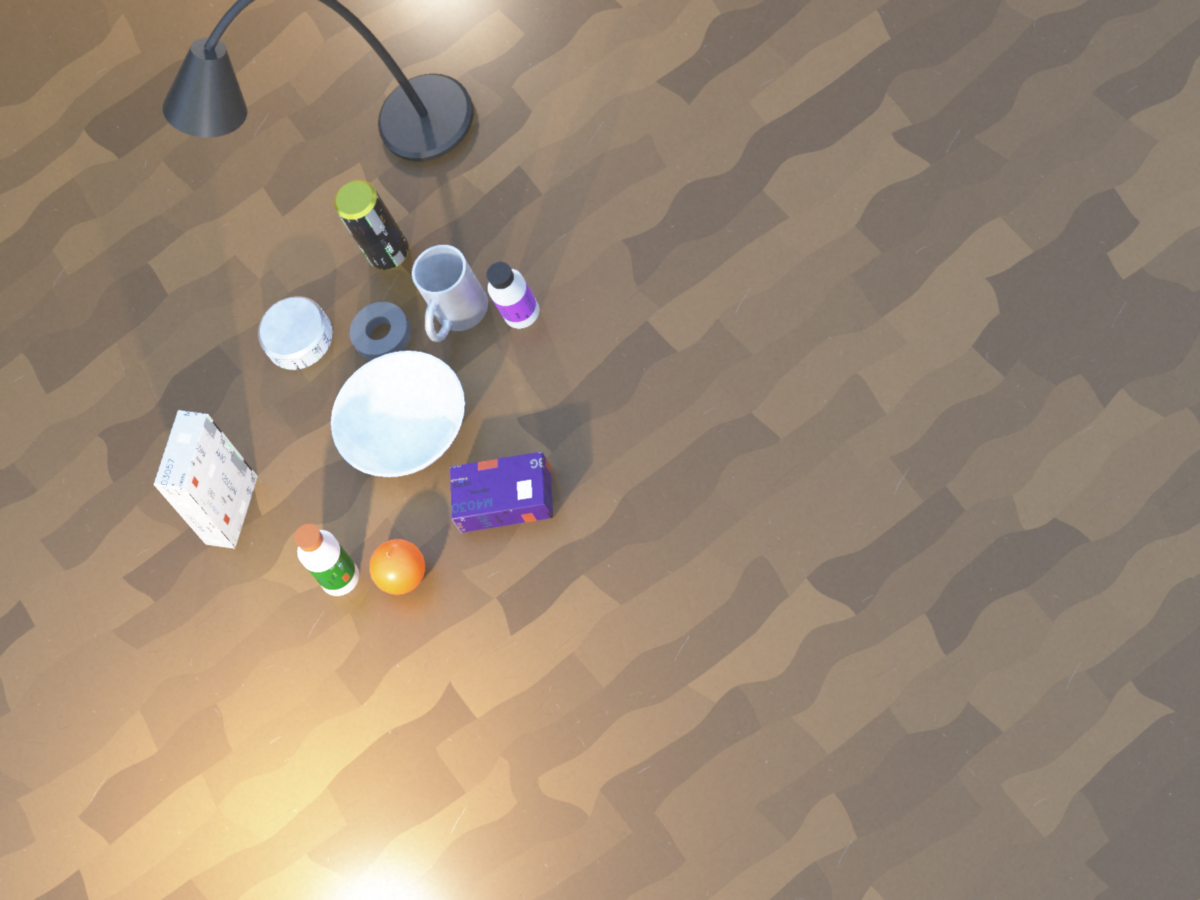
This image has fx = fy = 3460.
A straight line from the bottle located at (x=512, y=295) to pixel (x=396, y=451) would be 23 centimeters long.
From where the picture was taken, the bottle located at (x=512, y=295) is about 403 centimeters away.
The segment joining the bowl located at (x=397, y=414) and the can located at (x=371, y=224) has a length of 23 centimeters.
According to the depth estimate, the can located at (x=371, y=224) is 408 centimeters from the camera.
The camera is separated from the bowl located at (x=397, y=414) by 408 centimeters.
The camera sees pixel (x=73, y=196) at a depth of 434 centimeters.
